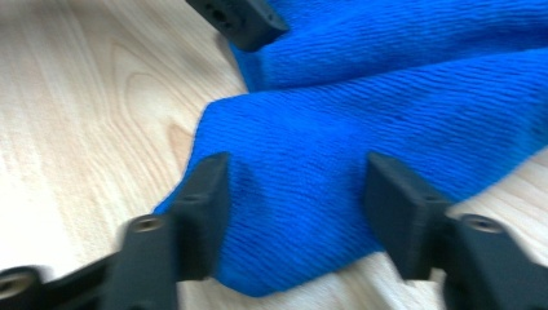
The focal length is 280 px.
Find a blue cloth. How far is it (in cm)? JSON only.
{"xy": [406, 79], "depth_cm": 11.9}
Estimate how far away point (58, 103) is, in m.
0.138
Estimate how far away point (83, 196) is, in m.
0.114
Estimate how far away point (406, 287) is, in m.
0.100
